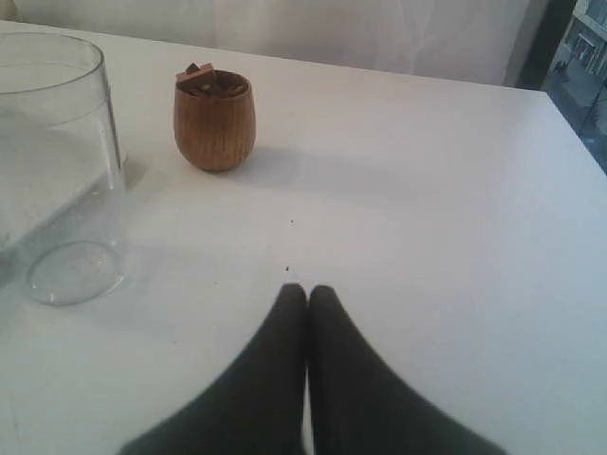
Question: The upright wooden cup located at 215,127 left of the gripper? Return a boolean.
Answer: True

Question: Depth reading at the upright wooden cup located at 215,127? Roughly is fine.
Answer: 40 cm

